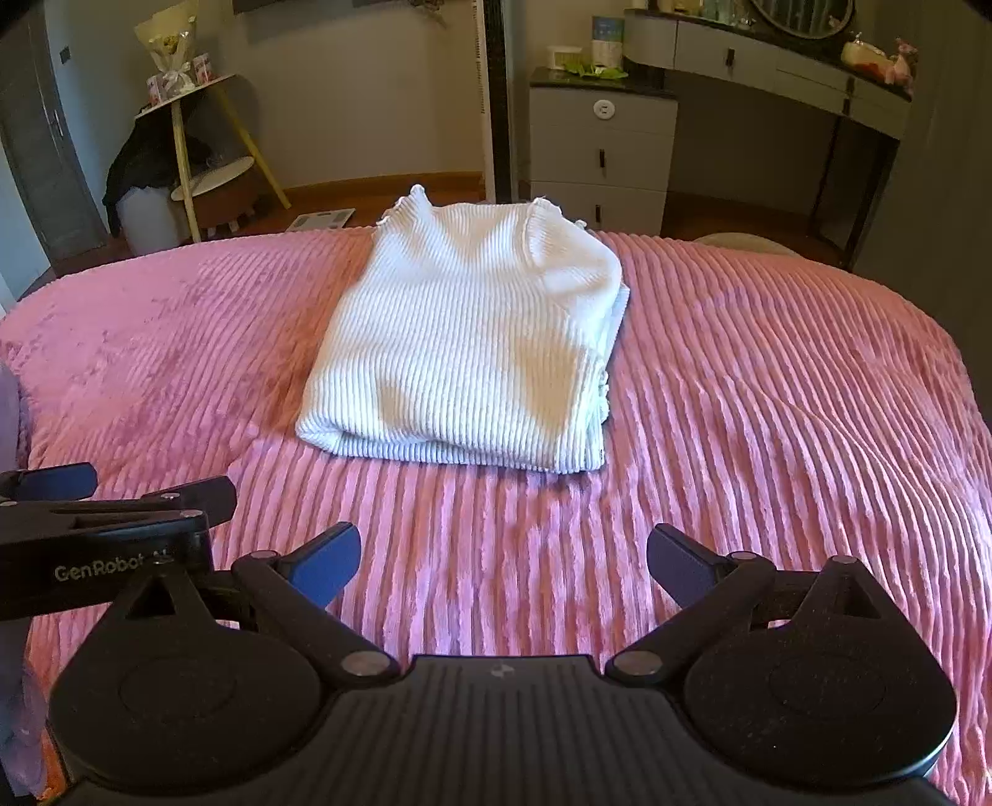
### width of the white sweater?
Approx. 20.0 centimetres.

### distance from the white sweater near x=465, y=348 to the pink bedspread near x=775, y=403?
Approx. 22.7 centimetres.

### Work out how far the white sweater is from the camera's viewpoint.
Approx. 29.0 centimetres.

